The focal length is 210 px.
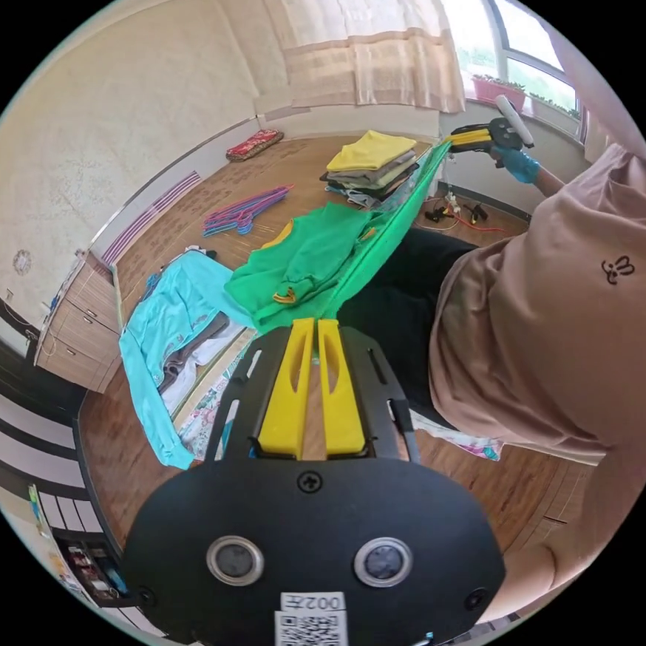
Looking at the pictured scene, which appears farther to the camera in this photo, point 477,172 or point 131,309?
point 477,172

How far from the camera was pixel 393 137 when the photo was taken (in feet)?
2.120

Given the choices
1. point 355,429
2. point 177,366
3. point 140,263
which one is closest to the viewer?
point 355,429

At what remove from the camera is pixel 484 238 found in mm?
1164

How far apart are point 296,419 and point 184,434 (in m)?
0.643

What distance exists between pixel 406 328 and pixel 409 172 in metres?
0.767

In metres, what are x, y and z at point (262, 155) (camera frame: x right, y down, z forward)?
(-0.549, -1.521, 1.479)

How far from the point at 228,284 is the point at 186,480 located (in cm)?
64.8

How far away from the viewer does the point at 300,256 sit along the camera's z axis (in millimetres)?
618

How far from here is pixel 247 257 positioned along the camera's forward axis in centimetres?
72.5

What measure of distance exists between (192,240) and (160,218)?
3.567 ft

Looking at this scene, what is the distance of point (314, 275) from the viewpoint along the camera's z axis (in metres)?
0.574

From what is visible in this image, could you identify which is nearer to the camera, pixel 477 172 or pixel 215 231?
pixel 215 231

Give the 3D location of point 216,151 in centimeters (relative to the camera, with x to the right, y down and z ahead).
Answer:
(-109.4, -177.7, 153.8)

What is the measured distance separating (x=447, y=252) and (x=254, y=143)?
2186 mm

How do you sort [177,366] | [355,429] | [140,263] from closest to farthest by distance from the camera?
[355,429]
[177,366]
[140,263]

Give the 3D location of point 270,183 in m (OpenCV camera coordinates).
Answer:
(-0.309, -0.832, 1.058)

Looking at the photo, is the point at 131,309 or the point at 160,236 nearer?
the point at 131,309

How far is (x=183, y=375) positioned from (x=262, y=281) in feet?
1.218

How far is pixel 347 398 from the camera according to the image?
7.7 cm

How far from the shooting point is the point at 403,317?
0.391m

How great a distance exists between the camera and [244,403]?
7.2cm

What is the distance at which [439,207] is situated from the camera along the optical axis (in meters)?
1.370
